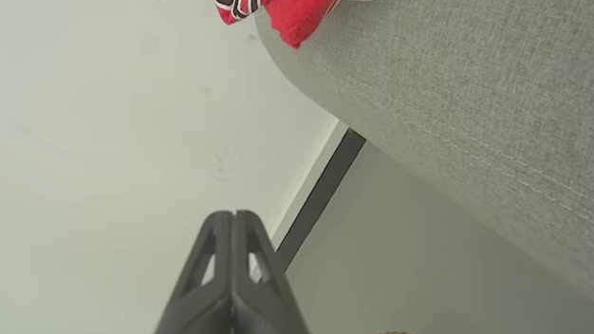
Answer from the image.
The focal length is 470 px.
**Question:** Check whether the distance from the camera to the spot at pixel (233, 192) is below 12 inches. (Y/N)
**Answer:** N

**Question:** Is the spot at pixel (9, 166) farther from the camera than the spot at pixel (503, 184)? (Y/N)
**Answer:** Y

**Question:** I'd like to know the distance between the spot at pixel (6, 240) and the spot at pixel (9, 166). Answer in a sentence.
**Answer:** The spot at pixel (9, 166) lies at a distance from the spot at pixel (6, 240) of about 4.8 inches.

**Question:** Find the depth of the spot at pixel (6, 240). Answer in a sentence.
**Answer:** The spot at pixel (6, 240) is at a depth of 24.7 inches.

